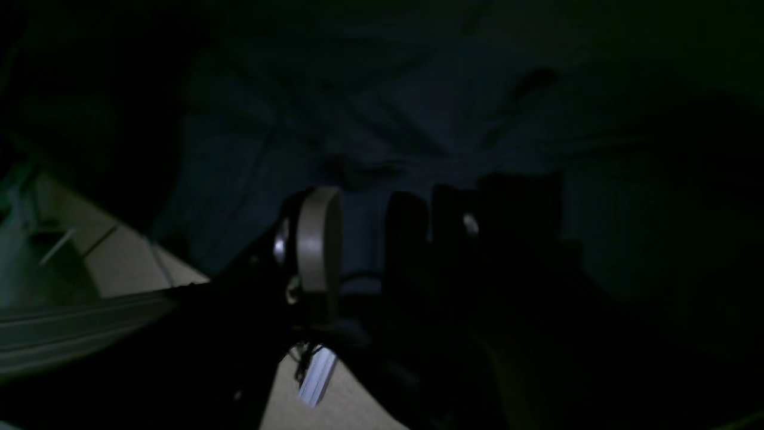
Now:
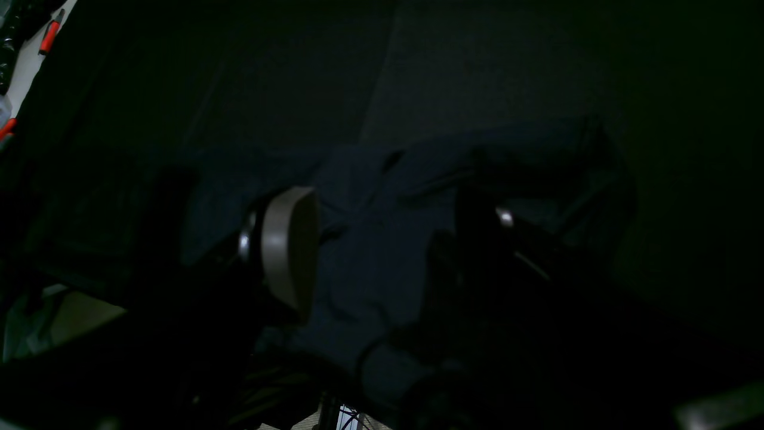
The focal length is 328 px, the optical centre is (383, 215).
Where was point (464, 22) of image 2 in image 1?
out of view
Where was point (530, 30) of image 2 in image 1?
out of view
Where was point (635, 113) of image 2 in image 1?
out of view
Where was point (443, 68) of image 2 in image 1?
out of view
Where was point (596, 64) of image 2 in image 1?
out of view
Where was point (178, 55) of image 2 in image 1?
out of view
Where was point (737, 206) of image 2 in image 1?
out of view
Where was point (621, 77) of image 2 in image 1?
out of view
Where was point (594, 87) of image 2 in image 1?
out of view
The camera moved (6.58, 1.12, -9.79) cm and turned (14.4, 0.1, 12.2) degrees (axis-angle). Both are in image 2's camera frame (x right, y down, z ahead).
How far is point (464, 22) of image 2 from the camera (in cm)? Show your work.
In image 1: out of view, so can't triangulate
Depth by eye ≈ 38.4 cm
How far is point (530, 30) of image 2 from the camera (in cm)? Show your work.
In image 1: out of view, so can't triangulate
Depth by eye ≈ 36.2 cm
